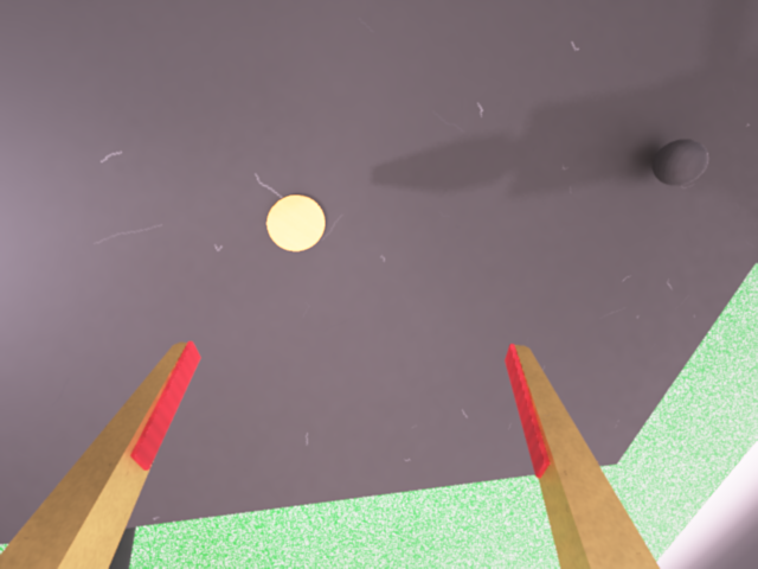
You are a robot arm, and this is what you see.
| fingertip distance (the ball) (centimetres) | 22.3 |
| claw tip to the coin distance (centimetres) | 8.8 |
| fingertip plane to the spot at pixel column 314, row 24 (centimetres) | 10.5 |
